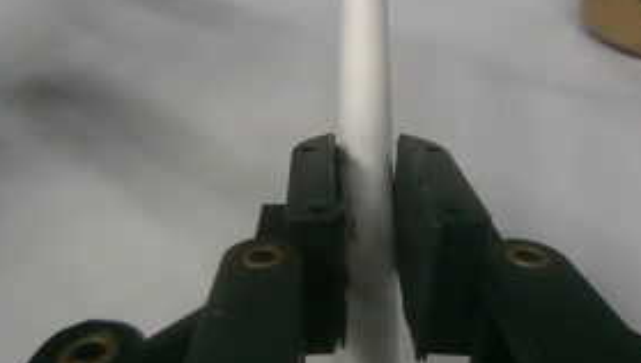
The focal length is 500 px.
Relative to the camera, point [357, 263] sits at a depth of 0.09 m.
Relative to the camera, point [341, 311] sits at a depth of 0.08 m.
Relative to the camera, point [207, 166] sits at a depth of 0.22 m.
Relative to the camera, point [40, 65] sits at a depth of 0.29 m.
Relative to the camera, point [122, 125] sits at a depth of 0.25 m.
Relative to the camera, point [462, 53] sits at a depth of 0.22 m.
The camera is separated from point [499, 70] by 0.21 m.
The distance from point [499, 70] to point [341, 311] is 0.17 m.
